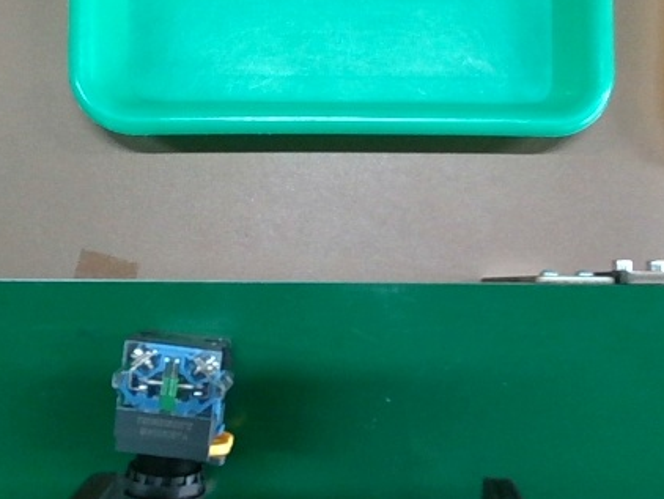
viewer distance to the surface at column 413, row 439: 0.229 metres.
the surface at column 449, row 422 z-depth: 0.230 metres.
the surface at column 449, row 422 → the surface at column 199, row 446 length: 0.095 metres.
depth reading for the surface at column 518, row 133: 0.284 metres.
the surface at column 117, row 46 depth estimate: 0.297 metres.
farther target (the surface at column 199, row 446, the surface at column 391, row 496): The surface at column 391, row 496.
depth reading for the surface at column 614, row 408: 0.233 metres.
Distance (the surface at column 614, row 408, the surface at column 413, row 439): 0.081 metres.
